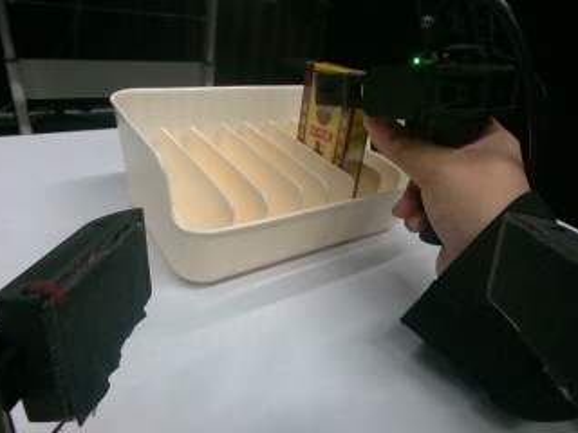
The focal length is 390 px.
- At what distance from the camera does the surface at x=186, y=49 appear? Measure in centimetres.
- The surface at x=186, y=49 sits about 202.0cm away.
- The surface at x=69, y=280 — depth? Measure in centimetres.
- About 6.4cm from the camera.
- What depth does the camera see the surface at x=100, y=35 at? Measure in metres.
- Somewhere near 1.765m.
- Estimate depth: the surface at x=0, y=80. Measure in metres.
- Around 1.515m.
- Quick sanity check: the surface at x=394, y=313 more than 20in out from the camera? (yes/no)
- no
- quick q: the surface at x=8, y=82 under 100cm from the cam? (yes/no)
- no
